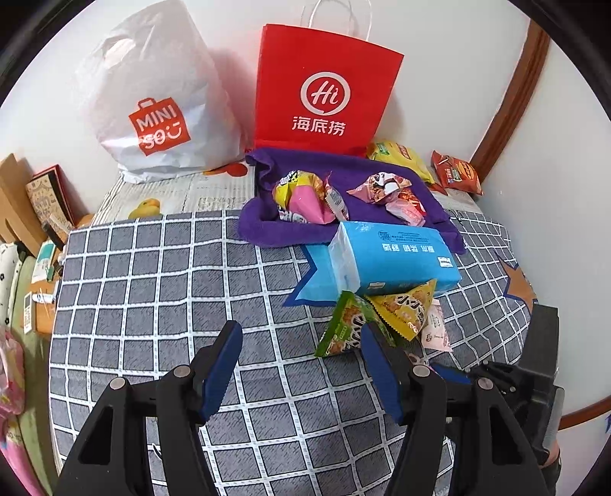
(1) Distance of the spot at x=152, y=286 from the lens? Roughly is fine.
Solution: 23 cm
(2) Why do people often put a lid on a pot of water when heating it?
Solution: A lid keeps the heat in, so the water boils sooner.
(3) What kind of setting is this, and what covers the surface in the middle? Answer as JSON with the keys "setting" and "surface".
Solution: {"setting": "indoors, next to a white wall", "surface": "grey cloth"}
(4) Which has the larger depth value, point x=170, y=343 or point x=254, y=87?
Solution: point x=254, y=87
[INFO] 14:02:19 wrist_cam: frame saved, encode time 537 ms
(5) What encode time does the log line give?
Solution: 537 ms
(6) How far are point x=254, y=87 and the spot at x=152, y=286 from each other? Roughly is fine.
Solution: 40 cm
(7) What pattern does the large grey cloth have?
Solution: It has a checked grid of pale lines.
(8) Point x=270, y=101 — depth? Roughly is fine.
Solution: 32 cm
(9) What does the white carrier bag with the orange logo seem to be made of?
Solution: It seems to be made of thin plastic.
